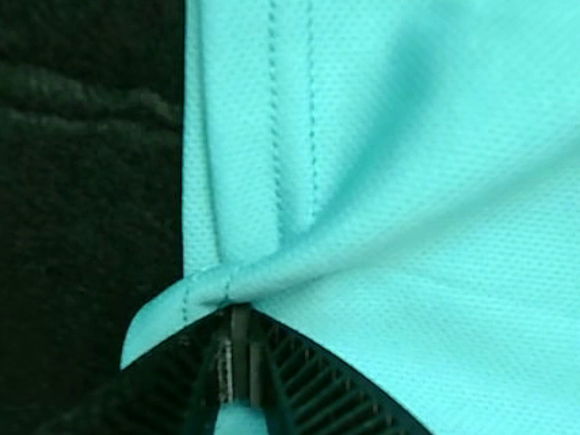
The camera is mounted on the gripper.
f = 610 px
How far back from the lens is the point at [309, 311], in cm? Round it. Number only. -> 14
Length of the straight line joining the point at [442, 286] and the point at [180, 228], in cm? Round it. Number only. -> 6
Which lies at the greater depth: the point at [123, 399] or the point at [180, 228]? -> point at [180, 228]
